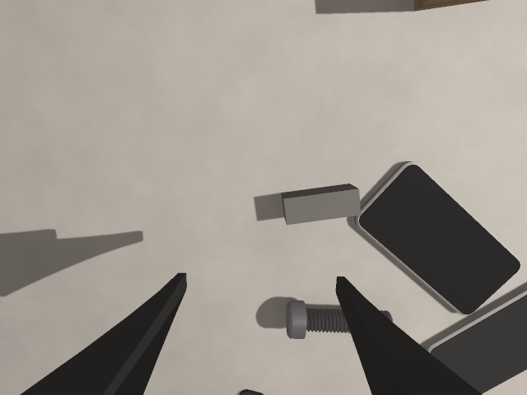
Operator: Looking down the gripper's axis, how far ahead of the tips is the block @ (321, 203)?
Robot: About 10.6 centimetres
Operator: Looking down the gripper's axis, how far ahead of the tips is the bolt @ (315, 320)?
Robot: About 10.4 centimetres
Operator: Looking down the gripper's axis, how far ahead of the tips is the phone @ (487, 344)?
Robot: About 12.2 centimetres
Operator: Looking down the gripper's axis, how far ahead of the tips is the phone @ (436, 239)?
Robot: About 12.3 centimetres
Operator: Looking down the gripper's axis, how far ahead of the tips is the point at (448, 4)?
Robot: About 13.1 centimetres
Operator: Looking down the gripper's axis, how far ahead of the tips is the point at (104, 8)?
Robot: About 12.9 centimetres
